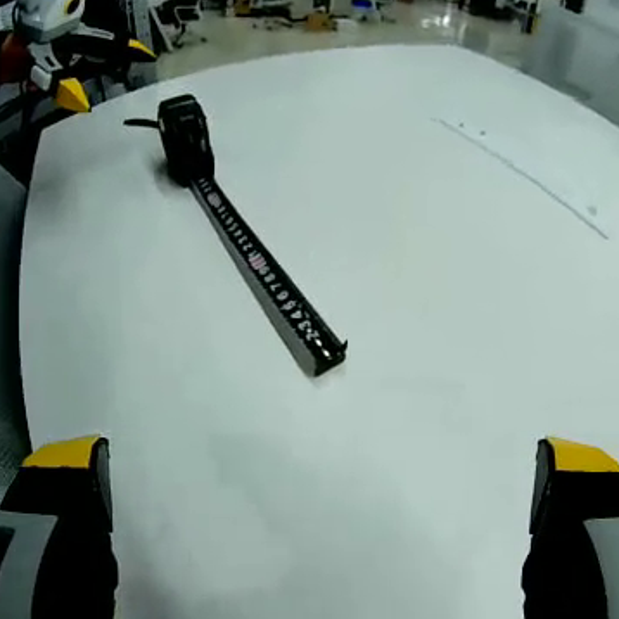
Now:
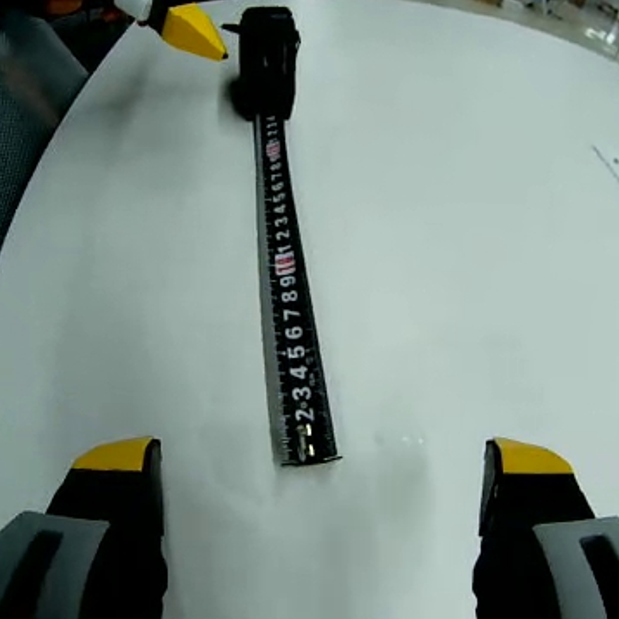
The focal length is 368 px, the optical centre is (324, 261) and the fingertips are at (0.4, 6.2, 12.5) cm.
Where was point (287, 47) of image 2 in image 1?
[201, 126]
